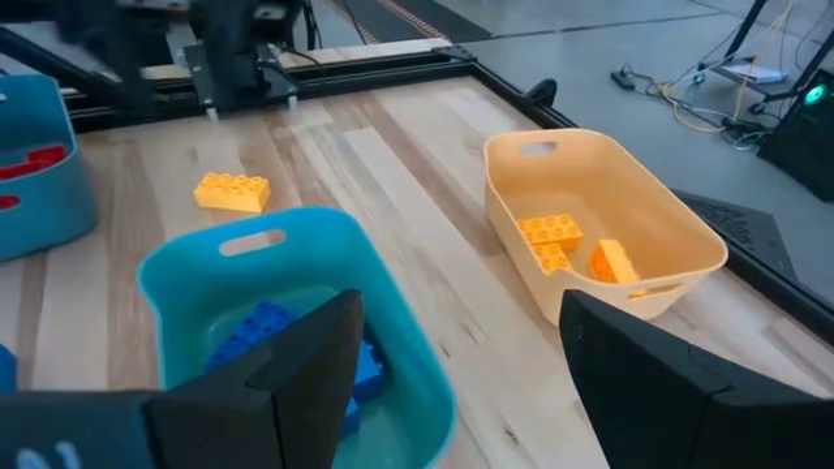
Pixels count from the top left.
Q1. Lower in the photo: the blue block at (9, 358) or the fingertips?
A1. the blue block at (9, 358)

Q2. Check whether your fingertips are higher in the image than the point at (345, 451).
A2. yes

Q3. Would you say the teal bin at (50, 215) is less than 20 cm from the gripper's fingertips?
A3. no

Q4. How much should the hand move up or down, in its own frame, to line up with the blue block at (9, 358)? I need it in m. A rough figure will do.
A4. down: 0.12 m

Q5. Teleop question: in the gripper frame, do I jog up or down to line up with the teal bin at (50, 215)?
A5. down

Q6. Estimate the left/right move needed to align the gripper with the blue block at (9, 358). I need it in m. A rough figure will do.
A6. left: 0.29 m

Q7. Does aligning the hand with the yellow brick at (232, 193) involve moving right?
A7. no

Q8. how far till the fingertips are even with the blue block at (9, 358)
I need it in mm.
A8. approximately 140 mm

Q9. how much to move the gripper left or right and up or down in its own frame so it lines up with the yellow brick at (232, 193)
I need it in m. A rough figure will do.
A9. left: 0.20 m, down: 0.05 m

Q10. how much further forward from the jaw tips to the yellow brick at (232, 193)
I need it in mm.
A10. approximately 307 mm

